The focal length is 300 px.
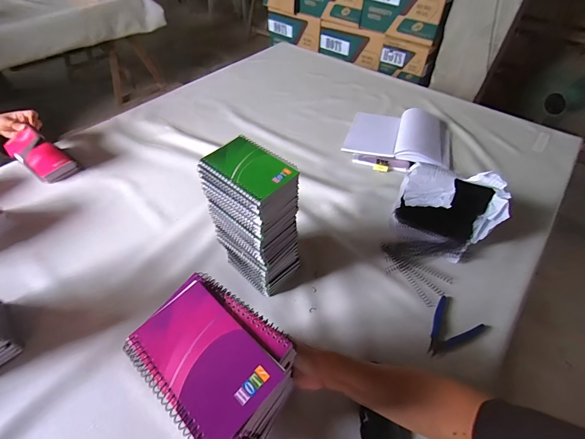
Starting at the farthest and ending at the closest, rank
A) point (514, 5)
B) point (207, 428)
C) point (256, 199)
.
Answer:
point (514, 5) > point (256, 199) > point (207, 428)

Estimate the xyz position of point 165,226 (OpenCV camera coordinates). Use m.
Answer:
(-0.303, 0.018, 0.718)

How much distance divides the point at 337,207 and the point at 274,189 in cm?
36.4

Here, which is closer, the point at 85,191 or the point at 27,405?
the point at 27,405

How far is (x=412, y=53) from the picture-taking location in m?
1.518

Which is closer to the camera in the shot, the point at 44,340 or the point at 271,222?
the point at 271,222

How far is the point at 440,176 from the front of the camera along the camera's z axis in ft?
2.068

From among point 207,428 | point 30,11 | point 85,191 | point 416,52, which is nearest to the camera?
point 207,428

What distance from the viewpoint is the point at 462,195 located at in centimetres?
70.7

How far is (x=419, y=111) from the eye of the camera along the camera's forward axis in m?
0.909

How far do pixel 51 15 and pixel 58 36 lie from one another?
0.095 metres

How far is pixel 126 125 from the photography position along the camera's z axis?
95.2 cm

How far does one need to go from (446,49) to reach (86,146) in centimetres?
158.6

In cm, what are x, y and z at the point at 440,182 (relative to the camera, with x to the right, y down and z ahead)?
(30.7, -7.7, 62.2)

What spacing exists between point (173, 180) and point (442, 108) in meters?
0.865

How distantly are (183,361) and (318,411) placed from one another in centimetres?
29.1

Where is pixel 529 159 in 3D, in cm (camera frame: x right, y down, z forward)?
(71.5, -18.2, 90.8)

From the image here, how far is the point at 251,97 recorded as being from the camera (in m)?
1.106

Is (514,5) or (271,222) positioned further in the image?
(514,5)

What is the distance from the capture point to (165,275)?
2.136ft

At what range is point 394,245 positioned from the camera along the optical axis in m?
0.667

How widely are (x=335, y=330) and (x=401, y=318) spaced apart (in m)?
0.129

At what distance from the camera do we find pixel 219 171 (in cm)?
43.2
